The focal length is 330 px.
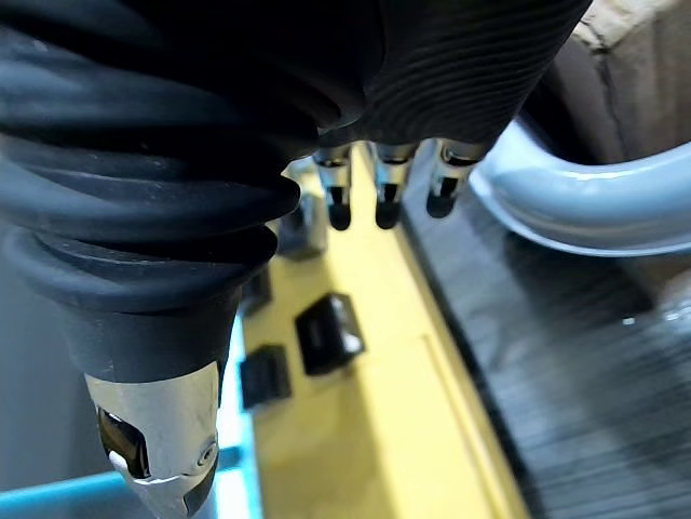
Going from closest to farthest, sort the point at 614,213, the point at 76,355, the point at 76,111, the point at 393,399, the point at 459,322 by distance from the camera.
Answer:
1. the point at 76,111
2. the point at 76,355
3. the point at 614,213
4. the point at 393,399
5. the point at 459,322

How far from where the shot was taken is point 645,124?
0.405 feet

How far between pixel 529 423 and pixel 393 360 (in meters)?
0.254

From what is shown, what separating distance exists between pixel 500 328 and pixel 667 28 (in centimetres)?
51.2

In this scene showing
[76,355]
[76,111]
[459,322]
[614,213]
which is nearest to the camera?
[76,111]

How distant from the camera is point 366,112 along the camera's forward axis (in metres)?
0.082

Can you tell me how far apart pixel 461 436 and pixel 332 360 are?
20.4 cm

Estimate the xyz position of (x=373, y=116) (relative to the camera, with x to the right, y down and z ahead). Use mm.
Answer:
(9, -39, 83)

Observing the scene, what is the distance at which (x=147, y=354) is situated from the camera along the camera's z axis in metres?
0.058

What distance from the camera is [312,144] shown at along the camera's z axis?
0.061 meters

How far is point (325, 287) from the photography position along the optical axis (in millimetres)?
555

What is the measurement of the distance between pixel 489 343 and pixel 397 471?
0.264 metres

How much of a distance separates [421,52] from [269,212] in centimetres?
4.3

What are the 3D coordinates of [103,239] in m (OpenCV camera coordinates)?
(-0.034, -0.005, 0.048)

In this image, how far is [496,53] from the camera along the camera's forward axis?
6.5cm

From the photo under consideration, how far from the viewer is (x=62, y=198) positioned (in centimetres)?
4.4

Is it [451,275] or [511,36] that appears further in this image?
[451,275]

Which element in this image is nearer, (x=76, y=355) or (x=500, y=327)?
(x=76, y=355)

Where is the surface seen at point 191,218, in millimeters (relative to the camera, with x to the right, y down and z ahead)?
(-22, -8, 49)

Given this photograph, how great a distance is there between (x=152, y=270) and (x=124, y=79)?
0.087ft

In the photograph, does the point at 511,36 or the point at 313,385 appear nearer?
the point at 511,36

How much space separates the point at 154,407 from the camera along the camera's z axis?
0.065 m

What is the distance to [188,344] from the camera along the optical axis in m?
0.061
